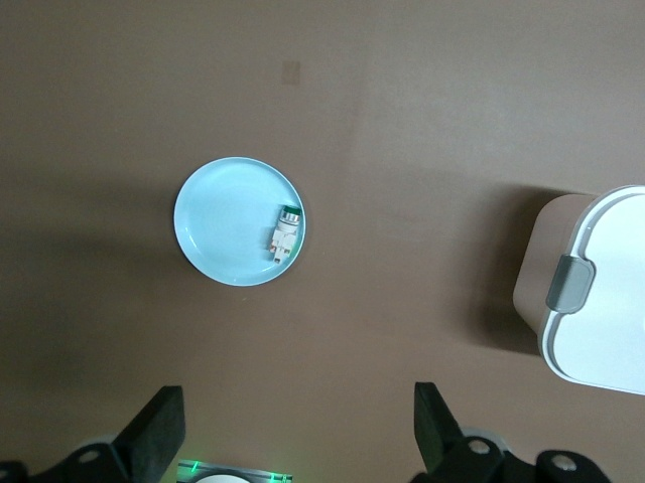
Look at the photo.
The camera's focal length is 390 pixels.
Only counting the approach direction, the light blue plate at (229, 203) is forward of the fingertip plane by 15.8 in.
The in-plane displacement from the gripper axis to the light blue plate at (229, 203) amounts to 5.0 in left and 3.4 in up.
